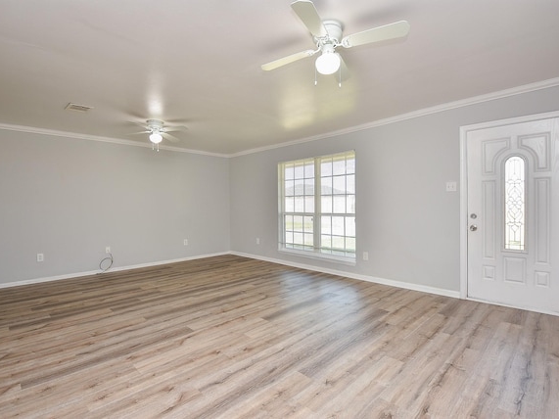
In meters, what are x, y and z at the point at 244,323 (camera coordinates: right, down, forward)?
(-0.36, 1.16, 3.00)

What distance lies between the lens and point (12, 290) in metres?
4.36

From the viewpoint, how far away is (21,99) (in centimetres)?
340

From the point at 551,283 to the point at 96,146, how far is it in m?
6.76

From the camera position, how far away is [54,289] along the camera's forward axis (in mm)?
4373

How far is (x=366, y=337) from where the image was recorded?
2641 mm

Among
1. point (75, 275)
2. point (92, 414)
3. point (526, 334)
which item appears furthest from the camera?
point (75, 275)

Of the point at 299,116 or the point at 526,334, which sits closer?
the point at 526,334

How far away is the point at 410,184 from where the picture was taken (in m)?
4.09

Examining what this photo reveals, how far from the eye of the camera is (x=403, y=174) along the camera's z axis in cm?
416

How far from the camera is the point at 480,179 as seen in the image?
3472 mm

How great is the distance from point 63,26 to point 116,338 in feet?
8.28

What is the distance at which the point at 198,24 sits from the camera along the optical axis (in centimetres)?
203

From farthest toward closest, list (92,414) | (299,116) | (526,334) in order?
1. (299,116)
2. (526,334)
3. (92,414)

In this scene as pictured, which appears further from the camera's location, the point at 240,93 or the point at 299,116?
the point at 299,116

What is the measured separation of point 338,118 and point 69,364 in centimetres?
404

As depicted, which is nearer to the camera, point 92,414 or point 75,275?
point 92,414

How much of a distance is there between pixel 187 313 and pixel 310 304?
1.42 m

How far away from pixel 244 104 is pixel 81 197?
3.51 m

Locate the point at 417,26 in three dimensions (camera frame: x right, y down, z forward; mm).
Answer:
(972, -1284, 2049)

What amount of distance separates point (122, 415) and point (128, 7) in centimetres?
245

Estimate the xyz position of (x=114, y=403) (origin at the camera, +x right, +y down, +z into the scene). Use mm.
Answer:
(-1007, 1185, 1820)

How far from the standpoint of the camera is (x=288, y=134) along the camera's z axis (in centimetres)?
520
